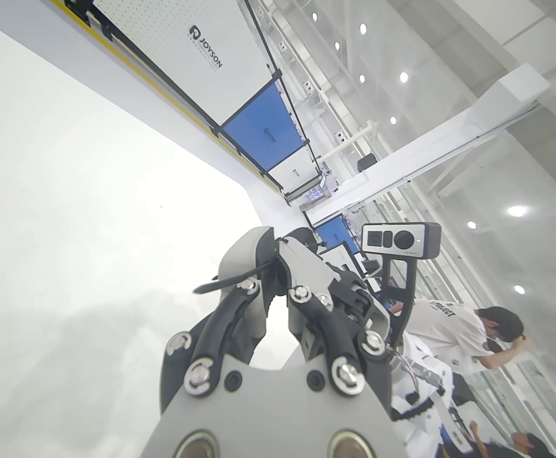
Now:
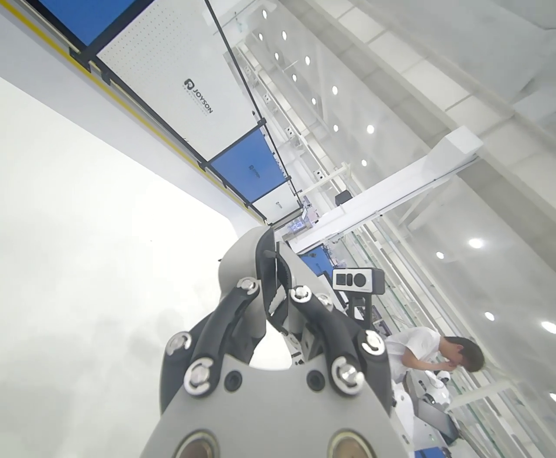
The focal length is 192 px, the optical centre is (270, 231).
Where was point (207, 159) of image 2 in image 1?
[220, 124]
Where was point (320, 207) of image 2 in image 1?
[341, 174]
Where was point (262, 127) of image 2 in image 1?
[278, 82]
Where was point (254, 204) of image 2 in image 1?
[270, 172]
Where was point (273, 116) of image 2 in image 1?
[290, 68]
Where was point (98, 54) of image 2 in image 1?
[94, 2]
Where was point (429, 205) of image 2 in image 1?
[467, 168]
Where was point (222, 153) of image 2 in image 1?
[234, 116]
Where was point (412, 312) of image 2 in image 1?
[433, 284]
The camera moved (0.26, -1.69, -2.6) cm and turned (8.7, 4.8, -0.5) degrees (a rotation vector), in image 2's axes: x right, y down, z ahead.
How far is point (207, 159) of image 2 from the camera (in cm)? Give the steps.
Same point in image 1: (220, 124)
Lens distortion: small
With the camera's turn undone = (220, 124) rotated by (-8.7, -4.8, 0.5) degrees = (207, 157)
Shift in y = 157 - 159 = -2 px, too small to triangulate
Depth ~ 210.2 cm
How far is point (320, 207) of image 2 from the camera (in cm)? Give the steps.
Same point in image 1: (341, 174)
Lens distortion: small
With the camera's turn undone = (341, 174) rotated by (-8.7, -4.8, 0.5) degrees = (322, 206)
Shift in x = 322 - 320 = 2 px, too small to triangulate
Depth ~ 472.3 cm
